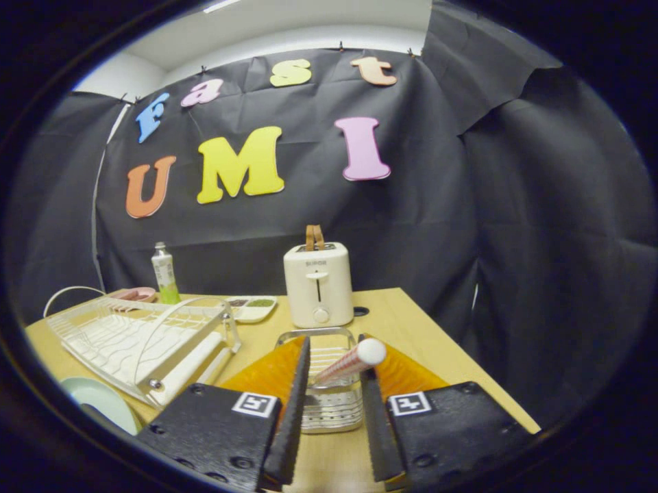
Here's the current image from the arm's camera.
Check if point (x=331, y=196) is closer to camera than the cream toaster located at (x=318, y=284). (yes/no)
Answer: No
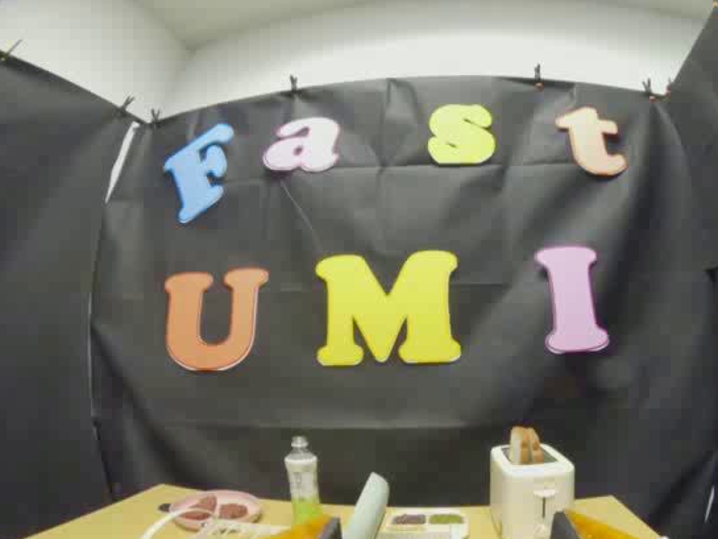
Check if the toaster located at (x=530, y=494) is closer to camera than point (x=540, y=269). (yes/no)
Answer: Yes
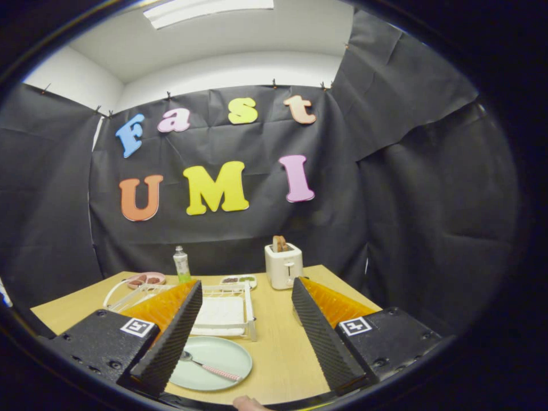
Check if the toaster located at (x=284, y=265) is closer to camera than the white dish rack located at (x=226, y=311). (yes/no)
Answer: No
